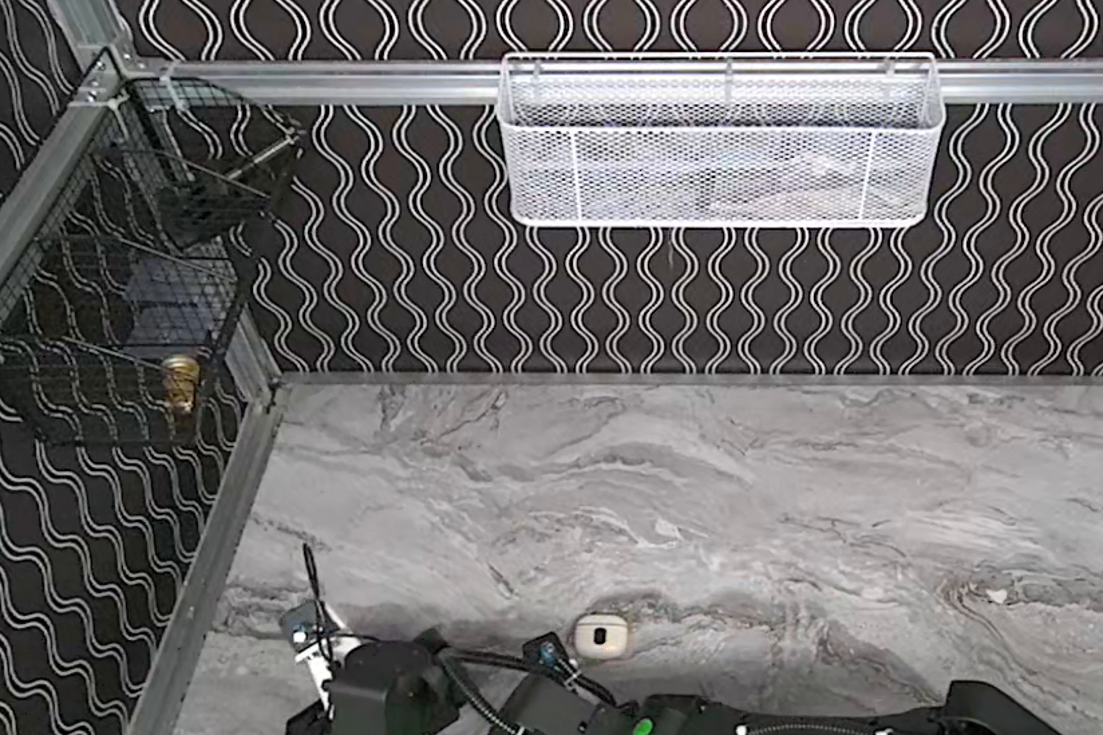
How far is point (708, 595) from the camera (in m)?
1.04
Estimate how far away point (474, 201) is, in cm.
108.9
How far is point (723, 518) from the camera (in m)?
1.10
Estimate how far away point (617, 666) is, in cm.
99.1
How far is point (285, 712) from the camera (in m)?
0.96
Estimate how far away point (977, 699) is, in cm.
54.7
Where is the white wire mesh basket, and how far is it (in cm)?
(802, 151), 96.7 cm
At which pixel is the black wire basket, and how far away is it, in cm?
(110, 291), 95.2 cm
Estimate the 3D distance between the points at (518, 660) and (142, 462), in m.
0.49
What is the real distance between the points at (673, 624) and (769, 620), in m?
0.10
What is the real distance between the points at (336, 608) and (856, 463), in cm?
59.1
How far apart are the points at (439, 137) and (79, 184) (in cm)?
33.3
